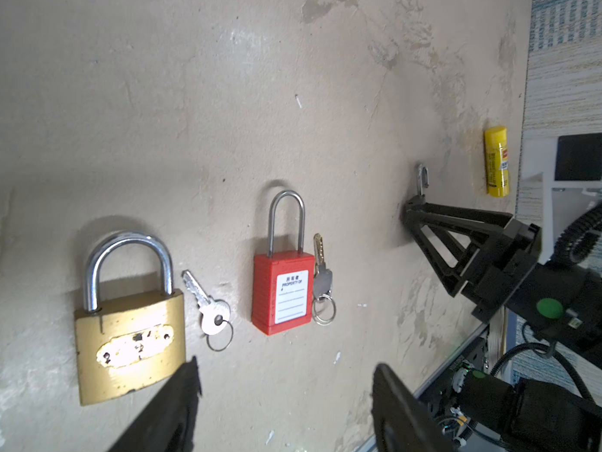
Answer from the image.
Q: If the photo is trimmed a little at a time from the bottom, which of the steel shackle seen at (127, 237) or the padlock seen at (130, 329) gets cut off first?
A: The padlock
Q: Turning the image 90 degrees clockwise, in which half would the steel shackle land, top or bottom?
A: Top
